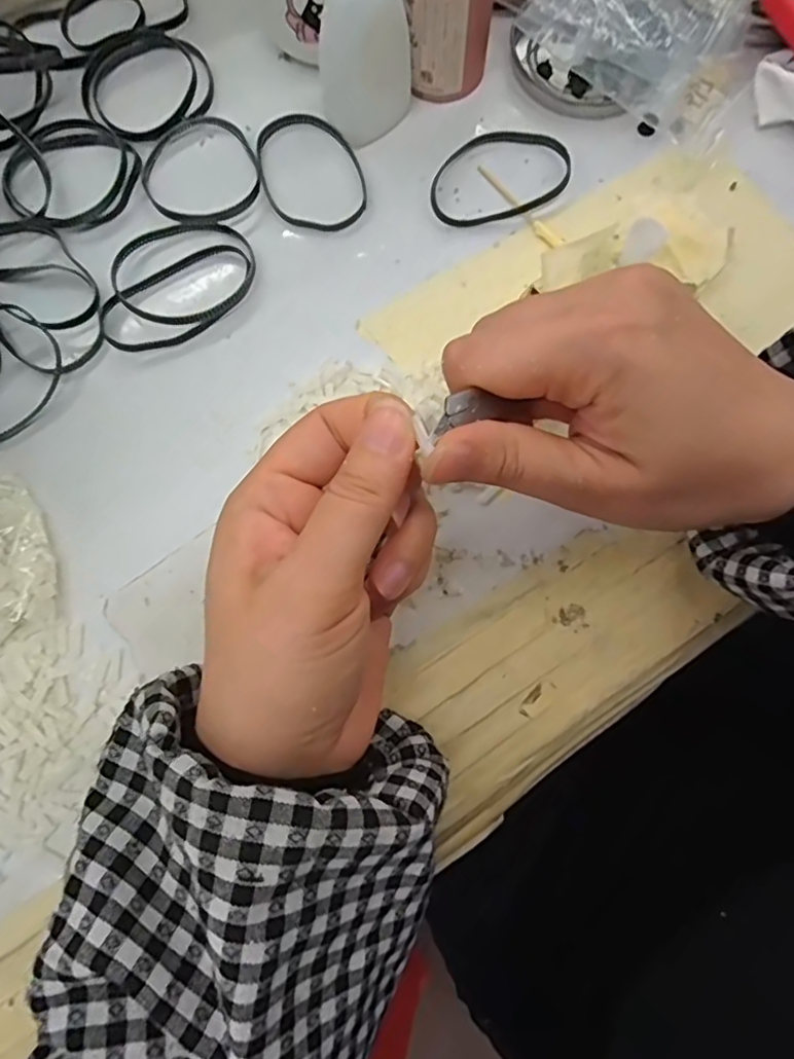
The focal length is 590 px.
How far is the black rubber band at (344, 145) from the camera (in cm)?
28.6
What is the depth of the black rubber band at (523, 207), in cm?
28.5
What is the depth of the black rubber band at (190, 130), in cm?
28.6
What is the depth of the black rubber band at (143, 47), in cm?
29.7
